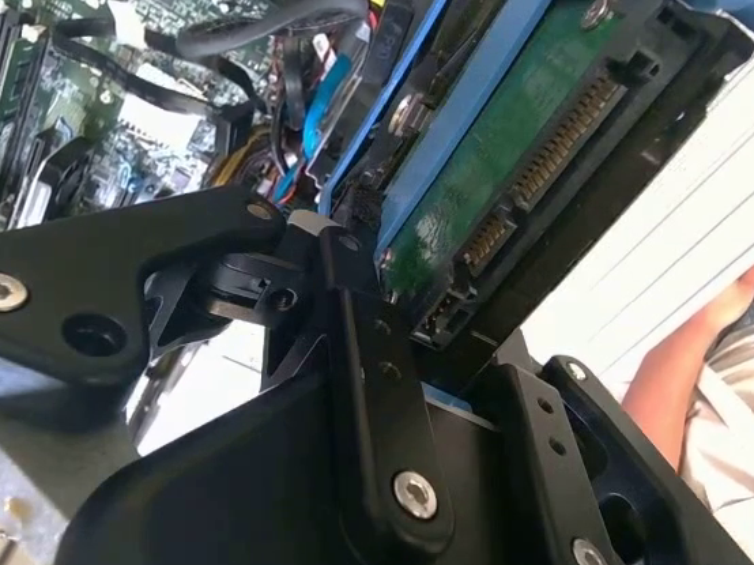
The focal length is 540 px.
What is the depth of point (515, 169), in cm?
9.6
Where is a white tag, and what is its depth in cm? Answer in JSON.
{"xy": [128, 23], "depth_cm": 22.4}
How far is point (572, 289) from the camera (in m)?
0.454
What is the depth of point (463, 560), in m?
0.068
